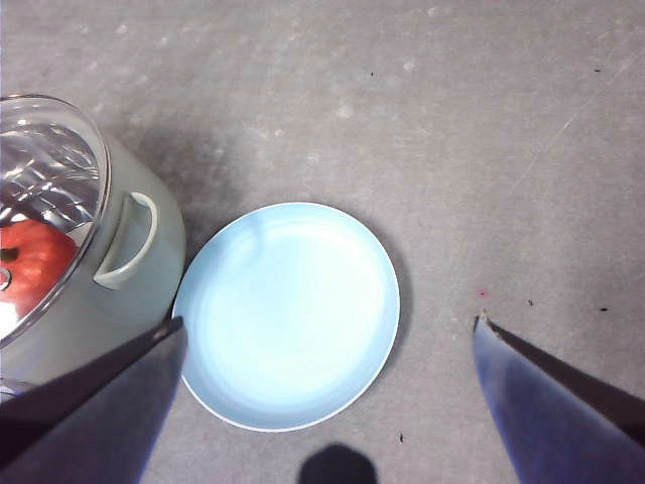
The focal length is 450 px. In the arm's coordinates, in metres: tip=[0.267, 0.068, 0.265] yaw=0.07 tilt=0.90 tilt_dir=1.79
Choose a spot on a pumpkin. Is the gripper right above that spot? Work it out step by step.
Pumpkin: pixel (35, 257)
Going straight down, the gripper lands at: (385, 434)
Offset right in the picture ≈ -0.261 m
Offset up in the picture ≈ 0.120 m
Picture right, in the arm's axes = (cos(yaw), sin(yaw)) = (cos(0.07), sin(0.07)) = (0.998, 0.070)
Picture up, in the arm's axes = (-sin(yaw), cos(yaw)) = (-0.070, 0.998)
Move = offset right × picture right + offset up × picture up = -0.261 × (0.998, 0.070) + 0.120 × (-0.070, 0.998) = (-0.269, 0.101) m
Target = tip + move = (0.267, 0.068) + (-0.269, 0.101) = (-0.002, 0.169) m
Distance to move = √((-0.269)² + 0.101²) = 0.287 m
Lined up (within 0.02 m)? 0.287 ≥ 0.02, so no
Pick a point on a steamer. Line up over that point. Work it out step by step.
Steamer: pixel (132, 292)
Going straight down, the gripper lands at: (385, 434)
Offset right in the picture ≈ -0.185 m
Offset up in the picture ≈ 0.093 m
Picture right, in the arm's axes = (cos(yaw), sin(yaw)) = (cos(0.07), sin(0.07)) = (0.998, 0.070)
Picture up, in the arm's axes = (-sin(yaw), cos(yaw)) = (-0.070, 0.998)
Move = offset right × picture right + offset up × picture up = -0.185 × (0.998, 0.070) + 0.093 × (-0.070, 0.998) = (-0.191, 0.080) m
Target = tip + move = (0.267, 0.068) + (-0.191, 0.080) = (0.076, 0.148) m
Distance to move = √((-0.191)² + 0.080²) = 0.207 m
Lined up already (within 0.02 m)? 0.207 ≥ 0.02, so no
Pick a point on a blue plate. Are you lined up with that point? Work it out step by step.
Blue plate: pixel (293, 314)
Going straight down, the gripper lands at: (385, 434)
Offset right in the picture ≈ -0.075 m
Offset up in the picture ≈ 0.098 m
Picture right, in the arm's axes = (cos(yaw), sin(yaw)) = (cos(0.07), sin(0.07)) = (0.998, 0.070)
Picture up, in the arm's axes = (-sin(yaw), cos(yaw)) = (-0.070, 0.998)
Move = offset right × picture right + offset up × picture up = -0.075 × (0.998, 0.070) + 0.098 × (-0.070, 0.998) = (-0.082, 0.093) m
Target = tip + move = (0.267, 0.068) + (-0.082, 0.093) = (0.185, 0.161) m
Distance to move = √((-0.082)² + 0.093²) = 0.124 m
Lined up (within 0.02 m)? 0.124 ≥ 0.02, so no
